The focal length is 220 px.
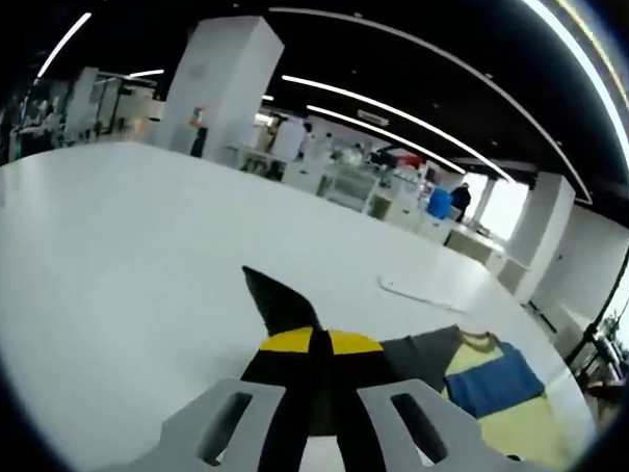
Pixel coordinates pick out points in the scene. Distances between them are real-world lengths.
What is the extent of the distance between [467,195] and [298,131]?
3.87m

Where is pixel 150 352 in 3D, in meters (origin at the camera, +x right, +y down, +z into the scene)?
(-0.162, 0.115, 0.149)

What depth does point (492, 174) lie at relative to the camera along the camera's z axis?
452.4 centimetres

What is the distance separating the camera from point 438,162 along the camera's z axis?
589.8cm

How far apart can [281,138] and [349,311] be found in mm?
2220

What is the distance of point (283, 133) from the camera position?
2.16 metres

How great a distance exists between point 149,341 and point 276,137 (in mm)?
2363

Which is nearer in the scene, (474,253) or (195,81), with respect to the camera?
(195,81)

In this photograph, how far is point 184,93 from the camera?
1.99 meters

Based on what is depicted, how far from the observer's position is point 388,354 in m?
0.25

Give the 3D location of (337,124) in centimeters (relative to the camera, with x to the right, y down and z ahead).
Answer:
(69.3, -344.8, 618.0)

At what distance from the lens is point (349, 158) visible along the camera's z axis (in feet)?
18.97

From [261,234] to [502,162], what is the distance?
617.8 cm

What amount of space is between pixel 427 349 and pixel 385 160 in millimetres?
6243

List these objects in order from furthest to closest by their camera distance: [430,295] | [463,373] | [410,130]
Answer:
[410,130] → [430,295] → [463,373]

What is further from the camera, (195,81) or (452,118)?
(452,118)

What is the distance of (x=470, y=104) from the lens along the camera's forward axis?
2535mm

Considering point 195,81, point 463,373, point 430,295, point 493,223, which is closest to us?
point 463,373

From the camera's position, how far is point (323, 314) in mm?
304

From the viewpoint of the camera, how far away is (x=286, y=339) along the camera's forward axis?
0.315ft

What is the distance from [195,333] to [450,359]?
359mm

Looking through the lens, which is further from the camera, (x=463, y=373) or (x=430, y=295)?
(x=430, y=295)

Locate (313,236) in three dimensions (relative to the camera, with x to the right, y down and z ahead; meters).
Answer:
(-0.003, 0.001, 0.561)
